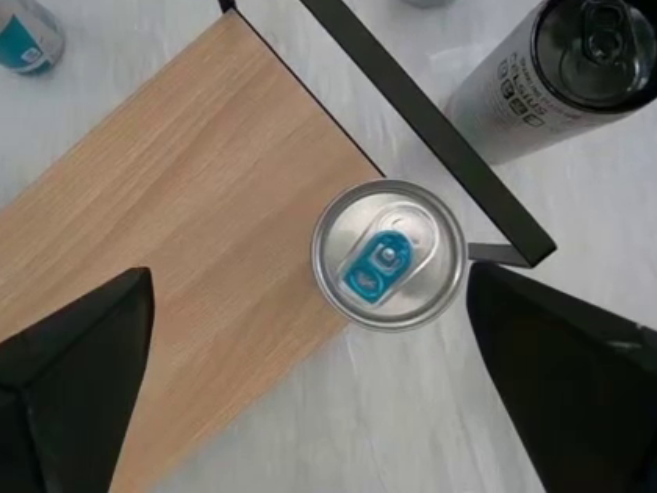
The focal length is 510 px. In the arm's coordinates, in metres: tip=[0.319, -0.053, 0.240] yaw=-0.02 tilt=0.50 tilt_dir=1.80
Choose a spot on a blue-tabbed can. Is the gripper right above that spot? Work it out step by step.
Blue-tabbed can: at (388, 257)
Going straight down, the gripper lands at: (316, 290)
Gap right in the image ≈ 0.024 m
Gap up in the image ≈ 0.011 m
Image right, in the arm's axes = (cos(yaw), sin(yaw)) = (cos(-0.02), sin(-0.02)) = (1.000, -0.020)
Image up, in the arm's axes = (-sin(yaw), cos(yaw)) = (0.020, 1.000)
Move = gap right · image right + gap up · image up = 0.024 · (1.000, -0.020) + 0.011 · (0.020, 1.000) = (0.024, 0.011) m
New position = tip + move = (0.319, -0.053) + (0.024, 0.011) = (0.343, -0.042) m
Distance to move = √(0.024² + 0.011²) = 0.026 m
Lined up (within 0.02 m)? 0.026 ≥ 0.02, so no
